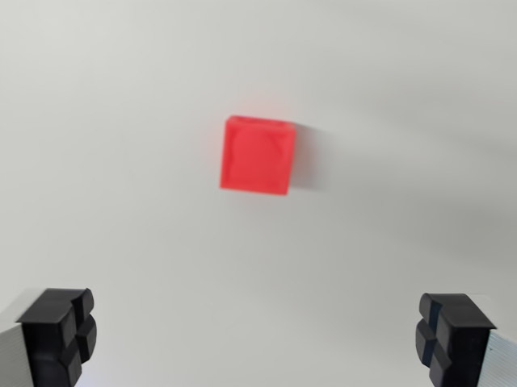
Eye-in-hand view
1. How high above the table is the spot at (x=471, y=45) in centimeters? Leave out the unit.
0.0
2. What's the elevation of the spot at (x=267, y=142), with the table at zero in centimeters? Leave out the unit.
4.8
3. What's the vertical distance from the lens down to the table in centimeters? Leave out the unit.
36.0
